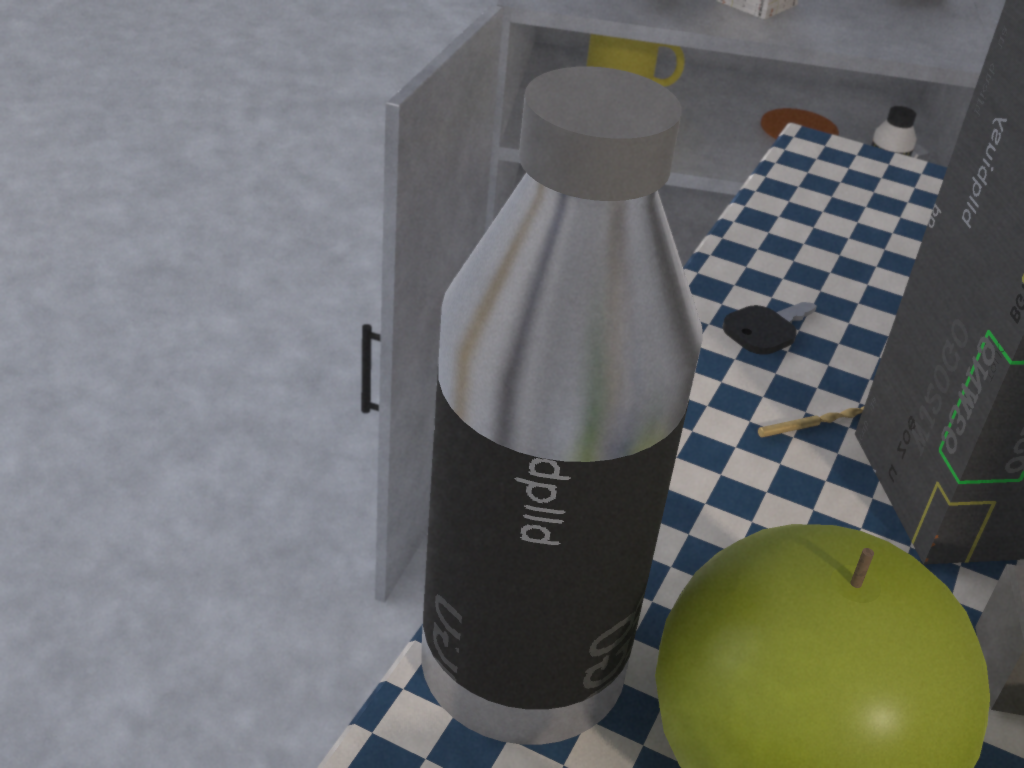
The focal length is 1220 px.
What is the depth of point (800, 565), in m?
0.276
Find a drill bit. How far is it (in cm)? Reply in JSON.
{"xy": [806, 422], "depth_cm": 42.1}
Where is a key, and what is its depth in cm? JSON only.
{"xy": [765, 327], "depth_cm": 46.3}
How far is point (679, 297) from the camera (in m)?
0.249
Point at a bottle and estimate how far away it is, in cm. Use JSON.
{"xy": [558, 416], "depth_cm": 24.5}
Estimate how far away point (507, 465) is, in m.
0.256
